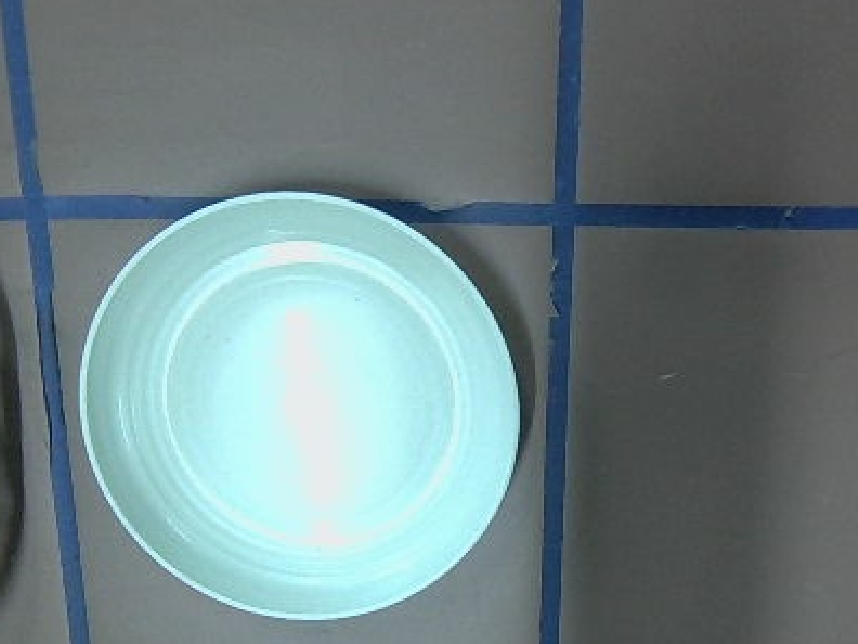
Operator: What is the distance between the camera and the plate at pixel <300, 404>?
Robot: About 472 mm.
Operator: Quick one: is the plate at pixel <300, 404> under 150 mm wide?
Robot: no
